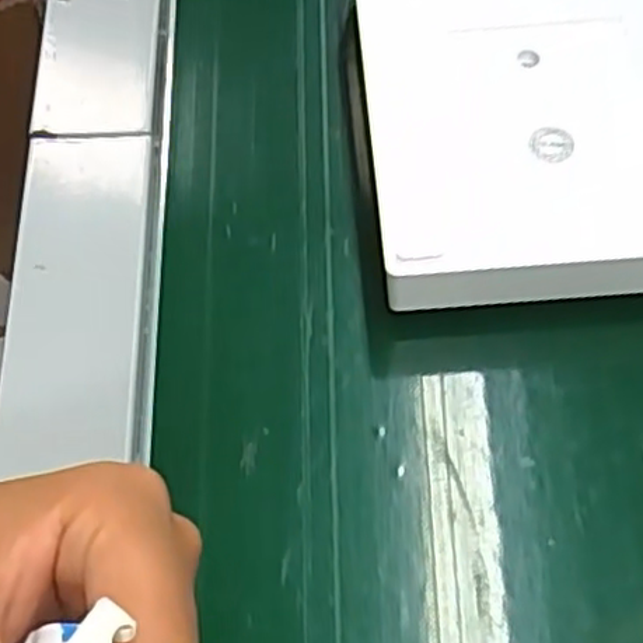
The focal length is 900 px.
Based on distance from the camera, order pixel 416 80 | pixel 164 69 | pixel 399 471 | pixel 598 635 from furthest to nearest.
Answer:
1. pixel 164 69
2. pixel 416 80
3. pixel 399 471
4. pixel 598 635

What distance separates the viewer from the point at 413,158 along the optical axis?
26.2 cm

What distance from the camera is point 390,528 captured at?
239mm

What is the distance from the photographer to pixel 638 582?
228mm

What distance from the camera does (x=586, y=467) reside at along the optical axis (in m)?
0.25

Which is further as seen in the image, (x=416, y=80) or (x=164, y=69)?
(x=164, y=69)

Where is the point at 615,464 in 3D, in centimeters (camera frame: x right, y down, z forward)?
(8.2, 4.0, 24.7)

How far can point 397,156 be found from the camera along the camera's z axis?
0.859 ft

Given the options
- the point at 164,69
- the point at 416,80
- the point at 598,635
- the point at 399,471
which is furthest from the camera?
the point at 164,69

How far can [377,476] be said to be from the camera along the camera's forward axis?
0.809ft

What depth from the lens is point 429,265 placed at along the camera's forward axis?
24.3 cm

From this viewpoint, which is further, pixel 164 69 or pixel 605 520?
pixel 164 69

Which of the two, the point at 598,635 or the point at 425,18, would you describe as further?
the point at 425,18

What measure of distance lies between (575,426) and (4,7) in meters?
0.56

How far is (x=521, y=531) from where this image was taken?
235 millimetres

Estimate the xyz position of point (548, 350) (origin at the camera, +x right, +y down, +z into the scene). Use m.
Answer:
(0.071, 0.010, 0.285)

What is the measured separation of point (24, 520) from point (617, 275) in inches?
6.60

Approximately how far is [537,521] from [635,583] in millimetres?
29

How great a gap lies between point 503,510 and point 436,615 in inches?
1.34

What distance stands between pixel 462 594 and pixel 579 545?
34mm

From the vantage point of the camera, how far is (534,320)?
278mm

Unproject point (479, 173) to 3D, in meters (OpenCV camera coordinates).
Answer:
(0.044, -0.040, 0.260)
